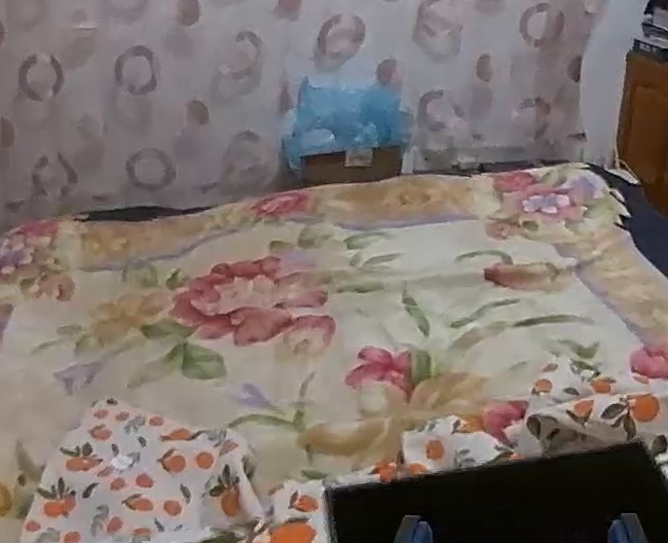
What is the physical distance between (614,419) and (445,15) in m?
1.667

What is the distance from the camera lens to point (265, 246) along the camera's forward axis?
1204mm

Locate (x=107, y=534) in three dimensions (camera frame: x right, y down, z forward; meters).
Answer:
(-0.251, 0.252, 0.590)

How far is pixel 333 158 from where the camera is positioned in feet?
6.141

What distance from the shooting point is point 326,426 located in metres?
0.732

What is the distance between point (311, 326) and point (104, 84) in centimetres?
131.8

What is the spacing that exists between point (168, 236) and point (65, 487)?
27.09 inches

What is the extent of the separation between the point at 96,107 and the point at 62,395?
50.25 inches

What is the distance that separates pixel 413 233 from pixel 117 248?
23.46 inches

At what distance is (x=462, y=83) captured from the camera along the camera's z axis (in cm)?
198.0

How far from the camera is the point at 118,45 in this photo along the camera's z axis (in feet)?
5.874

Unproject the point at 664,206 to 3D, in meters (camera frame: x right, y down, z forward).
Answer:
(1.077, -0.247, 1.895)

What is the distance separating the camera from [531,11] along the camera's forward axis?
1.872m

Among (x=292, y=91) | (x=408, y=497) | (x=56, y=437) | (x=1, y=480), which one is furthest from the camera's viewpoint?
(x=292, y=91)

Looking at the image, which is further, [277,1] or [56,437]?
[277,1]

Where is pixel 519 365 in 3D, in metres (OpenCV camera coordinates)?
(0.246, 0.124, 0.807)

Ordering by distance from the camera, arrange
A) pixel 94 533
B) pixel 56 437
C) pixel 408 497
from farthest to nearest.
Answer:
1. pixel 56 437
2. pixel 94 533
3. pixel 408 497

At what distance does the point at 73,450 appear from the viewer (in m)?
0.718

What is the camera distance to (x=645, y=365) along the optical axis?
783 mm

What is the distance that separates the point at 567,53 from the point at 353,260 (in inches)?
51.05

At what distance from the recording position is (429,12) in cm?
188.8

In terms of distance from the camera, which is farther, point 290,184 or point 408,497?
point 290,184

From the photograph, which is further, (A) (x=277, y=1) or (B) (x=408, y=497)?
(A) (x=277, y=1)
